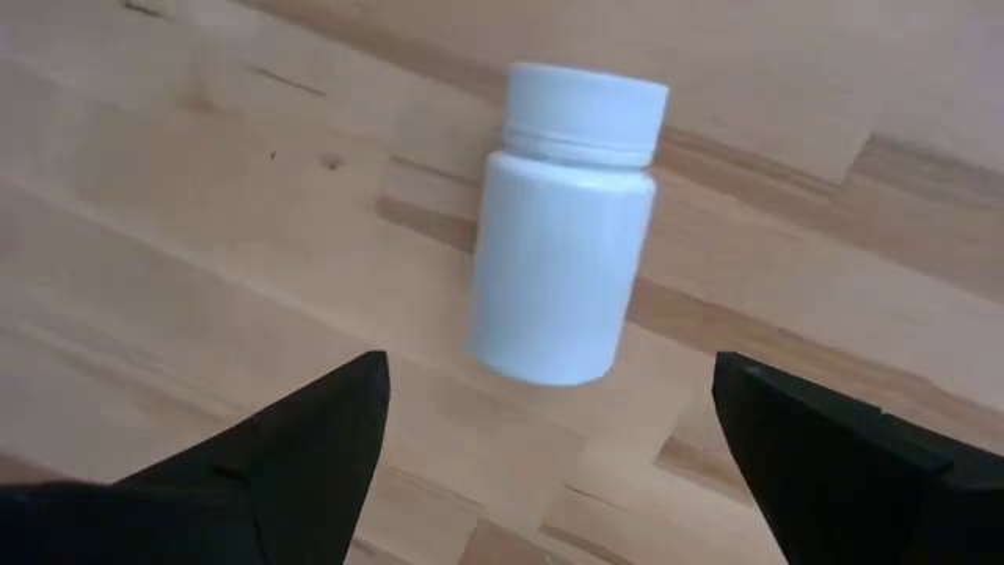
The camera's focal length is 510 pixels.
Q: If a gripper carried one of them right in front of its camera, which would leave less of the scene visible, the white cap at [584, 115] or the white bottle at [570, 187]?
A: the white bottle
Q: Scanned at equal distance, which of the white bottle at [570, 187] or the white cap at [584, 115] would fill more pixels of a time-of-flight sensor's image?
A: the white bottle
